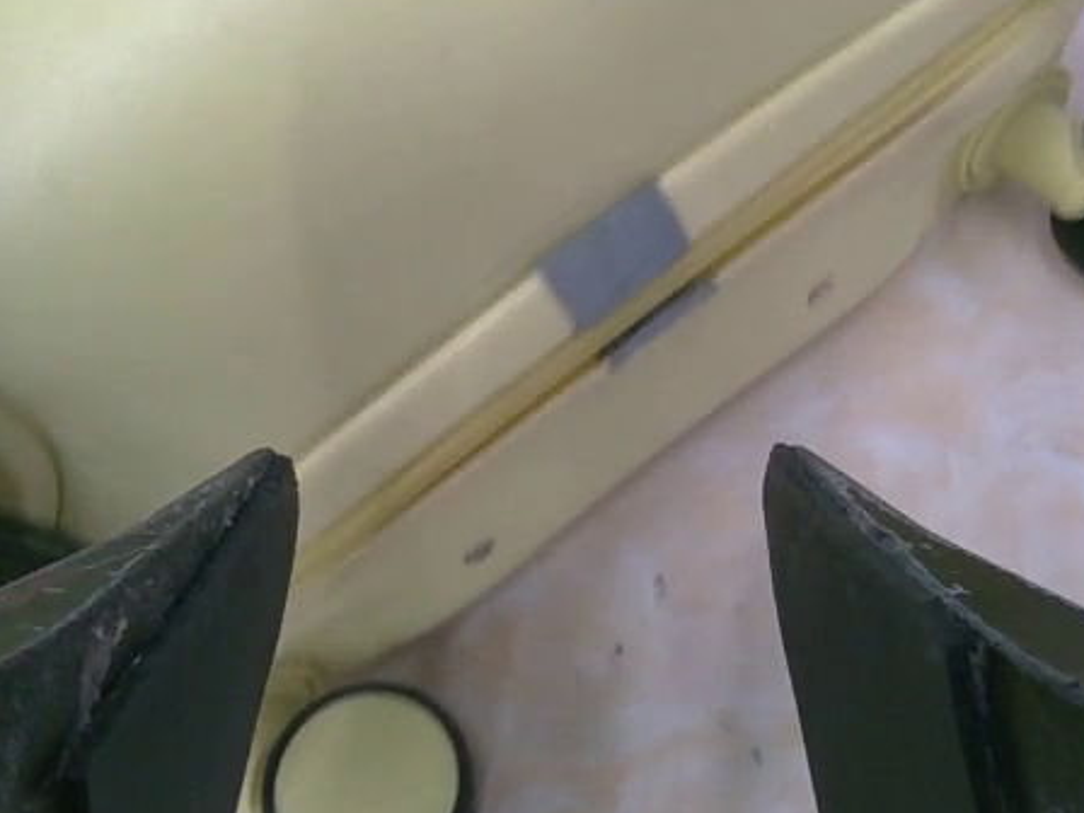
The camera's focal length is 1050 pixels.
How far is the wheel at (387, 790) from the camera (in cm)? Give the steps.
Real span ≈ 5.5 cm
Endpoints: (264, 790), (473, 790)
Span in pixels = 473 − 264 = 209 px
Depth = focal length × real span / span in pixels = 1050 × 5.5 / 209 = 27.6 cm
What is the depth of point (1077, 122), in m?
0.309
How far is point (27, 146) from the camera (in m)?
0.162
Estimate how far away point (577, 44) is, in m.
0.185
